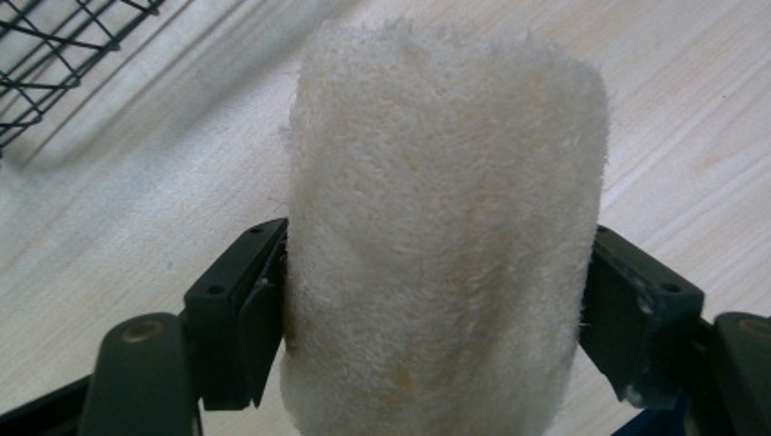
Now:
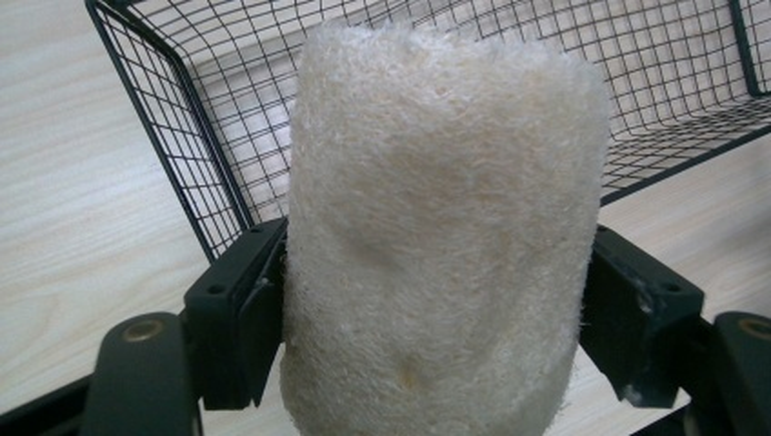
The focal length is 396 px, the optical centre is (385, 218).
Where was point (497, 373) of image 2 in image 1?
moved
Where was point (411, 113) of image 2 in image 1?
moved
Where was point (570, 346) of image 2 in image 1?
on the gripper
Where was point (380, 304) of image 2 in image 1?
moved
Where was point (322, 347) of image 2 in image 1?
moved
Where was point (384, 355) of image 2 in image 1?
moved
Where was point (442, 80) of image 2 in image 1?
moved
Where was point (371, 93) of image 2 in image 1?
moved
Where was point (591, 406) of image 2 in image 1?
[768, 221]
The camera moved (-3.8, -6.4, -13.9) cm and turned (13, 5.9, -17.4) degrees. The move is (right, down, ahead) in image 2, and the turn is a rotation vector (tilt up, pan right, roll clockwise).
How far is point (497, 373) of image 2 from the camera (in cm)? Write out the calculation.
Match in image 1: it moved, so can't triangulate
Estimated depth ≈ 6.9 cm
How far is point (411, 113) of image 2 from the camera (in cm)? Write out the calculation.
Match in image 1: it moved, so can't triangulate
Estimated depth ≈ 5.7 cm
